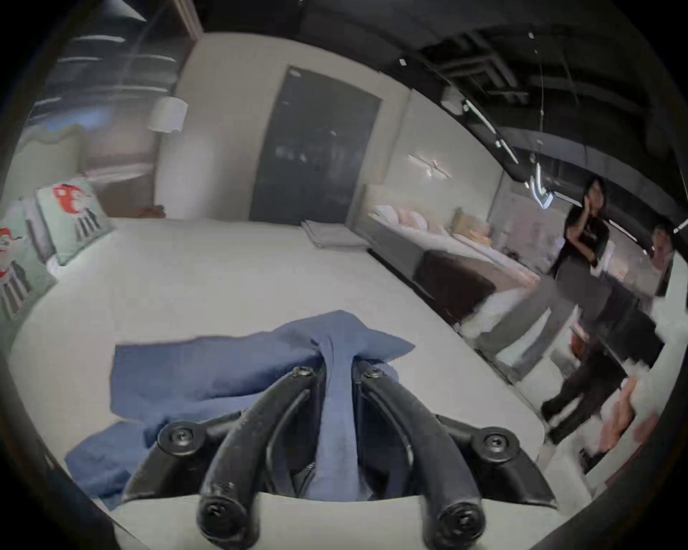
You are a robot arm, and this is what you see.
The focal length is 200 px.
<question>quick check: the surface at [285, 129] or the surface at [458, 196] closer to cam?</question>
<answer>surface at [285, 129]</answer>
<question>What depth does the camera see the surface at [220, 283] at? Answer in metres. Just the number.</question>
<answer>0.52</answer>
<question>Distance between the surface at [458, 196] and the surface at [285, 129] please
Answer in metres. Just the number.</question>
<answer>3.56</answer>
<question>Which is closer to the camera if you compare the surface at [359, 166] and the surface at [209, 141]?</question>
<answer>surface at [209, 141]</answer>
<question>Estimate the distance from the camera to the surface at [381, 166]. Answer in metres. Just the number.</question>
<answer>2.82</answer>
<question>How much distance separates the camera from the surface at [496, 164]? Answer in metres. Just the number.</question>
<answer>3.72</answer>
